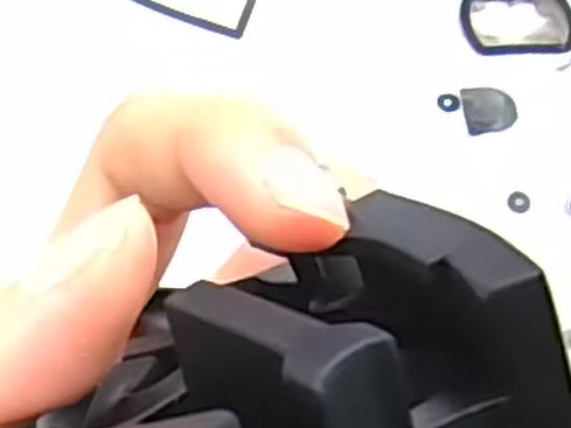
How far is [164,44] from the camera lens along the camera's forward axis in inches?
7.80

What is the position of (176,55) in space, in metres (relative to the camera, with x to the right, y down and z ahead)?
(-0.023, -0.034, 0.197)

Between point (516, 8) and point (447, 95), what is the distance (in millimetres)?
28

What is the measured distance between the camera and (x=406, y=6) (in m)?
0.211

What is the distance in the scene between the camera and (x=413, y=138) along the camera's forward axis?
0.199m

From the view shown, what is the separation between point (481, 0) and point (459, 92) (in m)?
0.025

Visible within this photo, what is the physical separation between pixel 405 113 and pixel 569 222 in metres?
0.039

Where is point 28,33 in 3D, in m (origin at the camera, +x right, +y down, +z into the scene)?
(-0.054, -0.038, 0.192)

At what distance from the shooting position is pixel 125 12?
20.0 centimetres

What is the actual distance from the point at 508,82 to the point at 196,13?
0.068 meters

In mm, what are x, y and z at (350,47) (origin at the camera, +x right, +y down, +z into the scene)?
(14, -36, 206)

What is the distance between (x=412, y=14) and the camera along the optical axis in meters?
0.210

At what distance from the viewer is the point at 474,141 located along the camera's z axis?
0.655 ft

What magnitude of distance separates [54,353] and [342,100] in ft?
0.420

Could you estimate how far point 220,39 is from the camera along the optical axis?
20.1 cm

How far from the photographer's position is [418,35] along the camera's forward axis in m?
0.208

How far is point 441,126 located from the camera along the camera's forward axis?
20.1 cm
